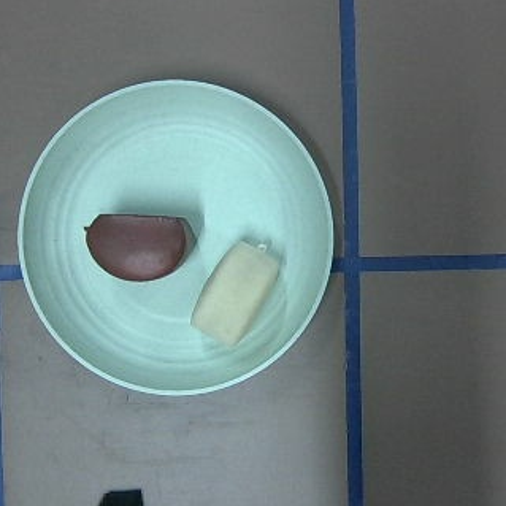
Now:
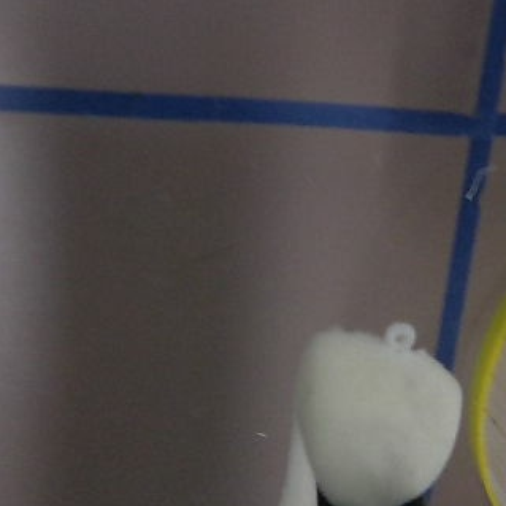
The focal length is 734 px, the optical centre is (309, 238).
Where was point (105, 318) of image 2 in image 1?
[485, 395]
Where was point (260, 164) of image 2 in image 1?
out of view
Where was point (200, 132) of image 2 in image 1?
out of view
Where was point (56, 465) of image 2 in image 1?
[455, 501]
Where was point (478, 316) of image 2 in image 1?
out of view
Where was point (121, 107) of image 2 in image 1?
[492, 263]
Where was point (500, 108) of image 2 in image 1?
out of view
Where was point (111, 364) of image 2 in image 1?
[489, 426]
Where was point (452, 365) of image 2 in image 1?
out of view
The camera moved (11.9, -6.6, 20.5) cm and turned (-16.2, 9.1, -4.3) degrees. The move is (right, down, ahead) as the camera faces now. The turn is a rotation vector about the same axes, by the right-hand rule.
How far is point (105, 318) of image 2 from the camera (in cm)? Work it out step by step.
Same point in image 1: (485, 395)
Lens distortion: small
Corrected for the turn = (485, 395) rotated by (16.2, -9.1, 4.3) degrees = (358, 191)
Disparity in x = 358 - 105 = 253 px
Pixels from centre = 358 - 309 = 49 px
Depth = (focal length · move right - pixels from centre · move ahead) / disparity = (734 · 11.9 - 49 · 20.5) / 253 = (8734.6 - 1004.5) / 253 = 7730.1 / 253 = 30.6 cm
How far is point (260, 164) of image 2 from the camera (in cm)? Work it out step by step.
Same point in image 1: out of view, so can't triangulate
Depth ≈ 29.6 cm
